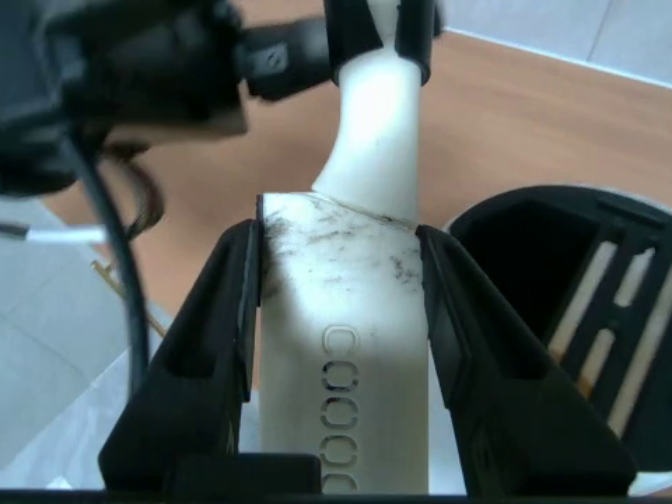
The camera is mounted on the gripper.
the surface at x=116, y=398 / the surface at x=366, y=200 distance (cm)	126.1
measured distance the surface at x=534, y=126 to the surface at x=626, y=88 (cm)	13.4
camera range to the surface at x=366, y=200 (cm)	13.4
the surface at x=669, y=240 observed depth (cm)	24.5
